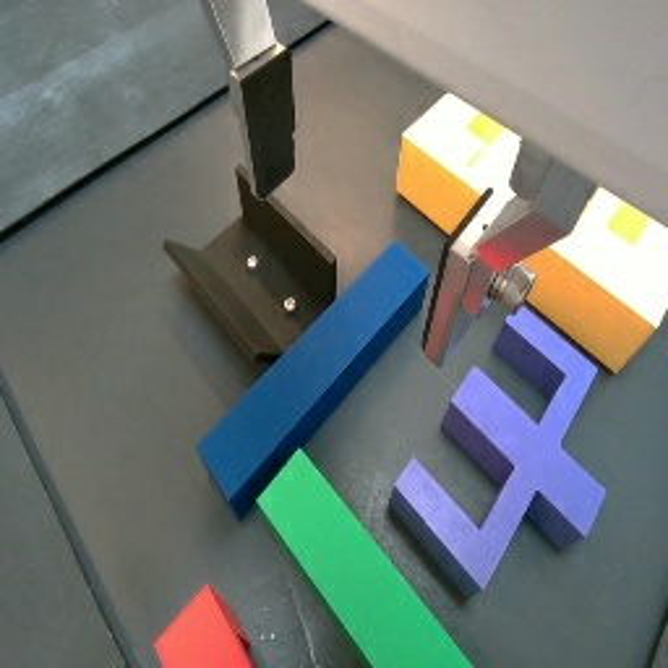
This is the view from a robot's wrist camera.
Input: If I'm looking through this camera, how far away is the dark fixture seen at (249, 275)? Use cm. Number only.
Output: 36.2
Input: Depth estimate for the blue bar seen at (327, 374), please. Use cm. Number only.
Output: 28.6
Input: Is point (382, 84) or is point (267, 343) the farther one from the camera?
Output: point (382, 84)
